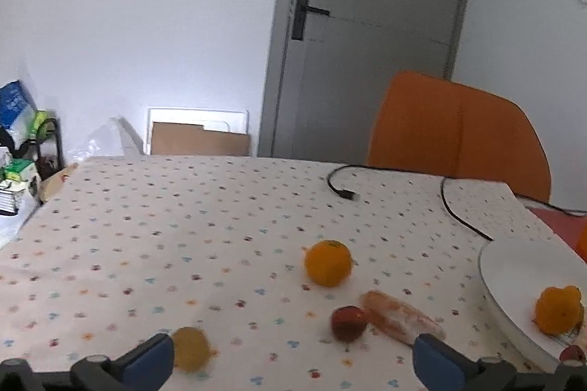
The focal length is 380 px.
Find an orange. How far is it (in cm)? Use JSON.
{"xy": [329, 262], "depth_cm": 30.2}
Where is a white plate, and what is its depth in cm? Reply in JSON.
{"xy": [515, 267], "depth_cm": 34.1}
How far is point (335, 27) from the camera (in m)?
1.460
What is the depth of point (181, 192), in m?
0.424
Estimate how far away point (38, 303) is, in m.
0.239
